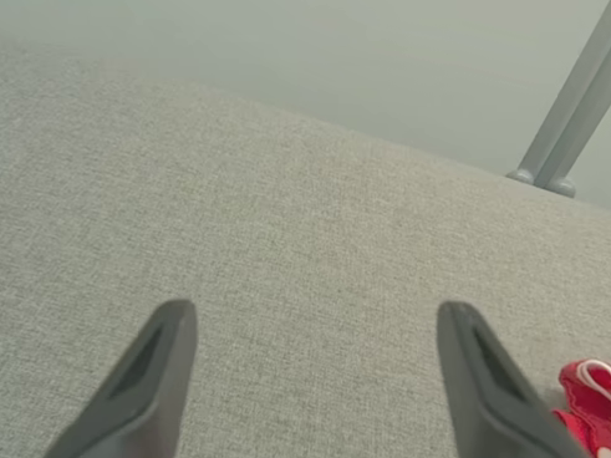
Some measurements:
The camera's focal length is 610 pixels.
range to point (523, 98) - 762 mm
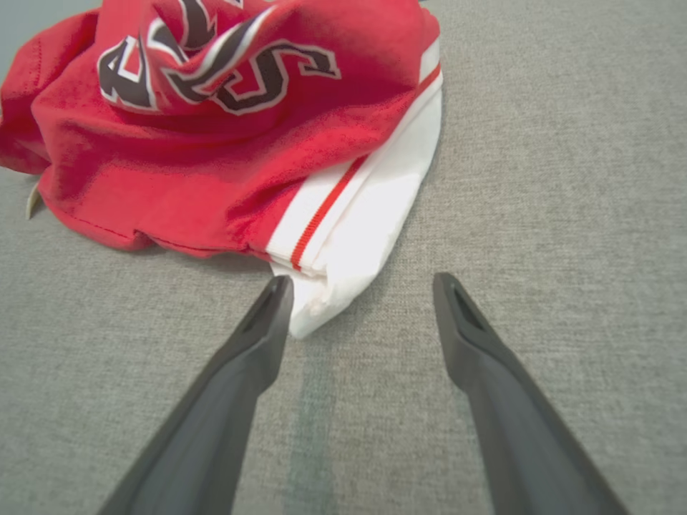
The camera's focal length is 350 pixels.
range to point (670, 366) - 94 mm
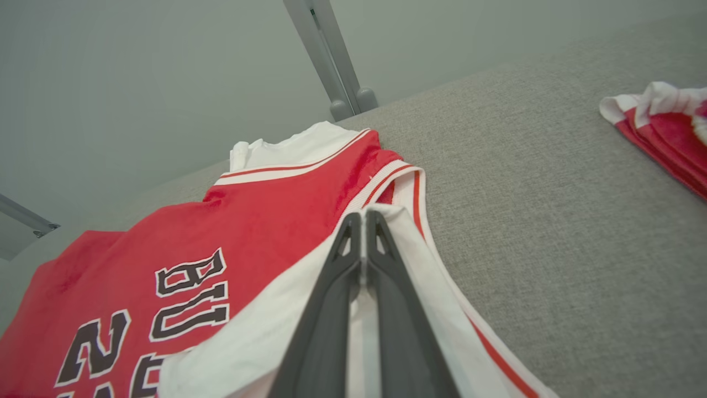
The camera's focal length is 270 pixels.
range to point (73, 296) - 223 mm
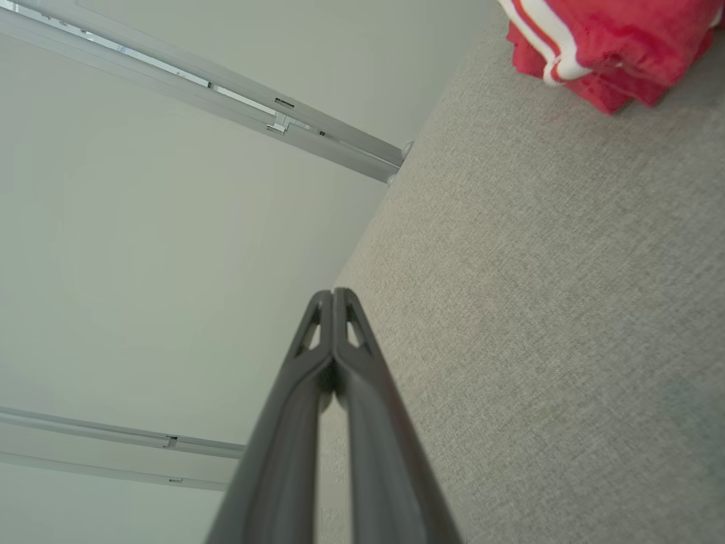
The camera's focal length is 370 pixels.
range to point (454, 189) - 284 mm
